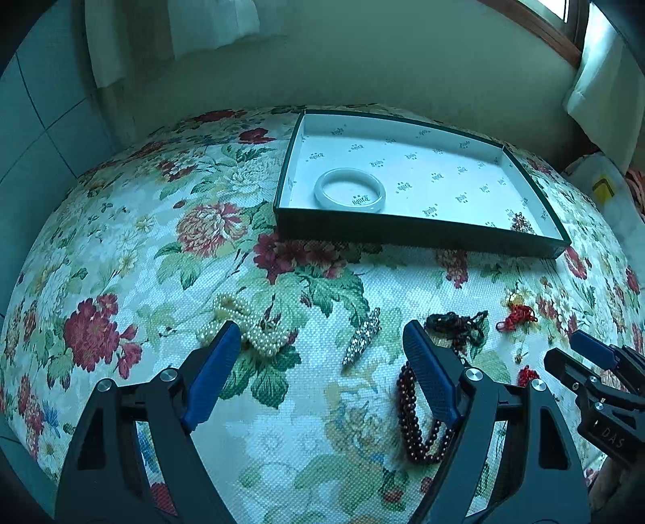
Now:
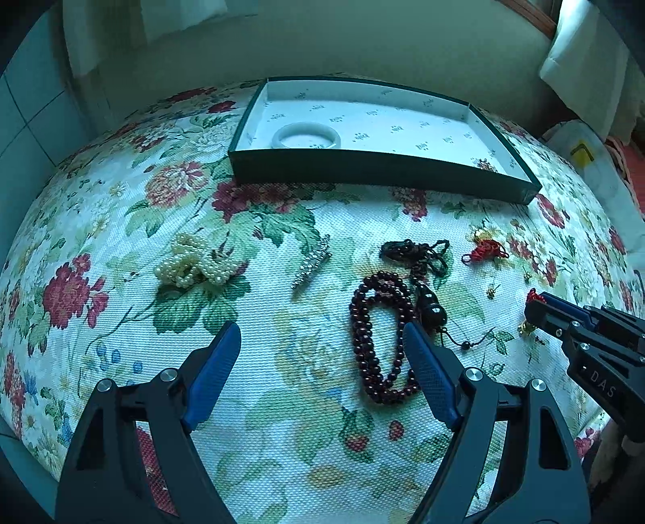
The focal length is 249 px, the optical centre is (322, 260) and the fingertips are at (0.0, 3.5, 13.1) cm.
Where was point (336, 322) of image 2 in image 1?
[383, 394]
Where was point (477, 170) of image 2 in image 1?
[515, 233]
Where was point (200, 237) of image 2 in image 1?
[244, 299]
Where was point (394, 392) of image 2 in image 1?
[431, 457]
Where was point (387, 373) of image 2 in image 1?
[425, 439]
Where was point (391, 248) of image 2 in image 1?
[436, 321]
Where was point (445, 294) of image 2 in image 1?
[480, 362]
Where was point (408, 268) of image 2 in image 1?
[450, 339]
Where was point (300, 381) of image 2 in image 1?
[348, 448]
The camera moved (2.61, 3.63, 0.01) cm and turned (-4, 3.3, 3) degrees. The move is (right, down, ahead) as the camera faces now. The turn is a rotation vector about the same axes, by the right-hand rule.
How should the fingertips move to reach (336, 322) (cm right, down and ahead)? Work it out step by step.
Match in image 1: (383, 394)
Lens distortion: too large to triangulate
Depth by eye ≈ 14.6 cm
Right of the camera = (x - centre x) × depth / focal length = (336 - 322) × 14.6 / 249 = 0.8 cm
Down from the camera = (y - centre y) × depth / focal length = (322 - 260) × 14.6 / 249 = 3.6 cm
Offset = (right, down, depth) - fingertips = (0.8, 3.6, 14.6) - (0.0, 3.5, 13.1) = (0.8, 0.1, 1.5) cm
Between the fingers? maybe
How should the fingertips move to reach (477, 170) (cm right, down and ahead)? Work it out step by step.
Match in image 1: (515, 233)
Lens distortion: too large to triangulate
Depth by eye ≈ 18.7 cm
Right of the camera ≈ 14.3 cm
Down from the camera ≈ -8.3 cm
Offset = (right, down, depth) - fingertips = (14.3, -8.3, 18.7) - (0.0, 3.5, 13.1) = (14.3, -11.8, 5.6) cm
Between the fingers? no
